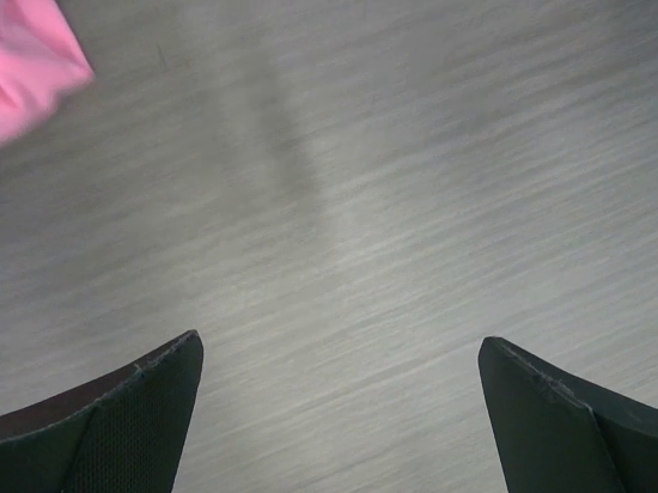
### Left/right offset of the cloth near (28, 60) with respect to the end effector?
17.1 cm to the left

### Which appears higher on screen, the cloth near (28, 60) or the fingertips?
the cloth near (28, 60)

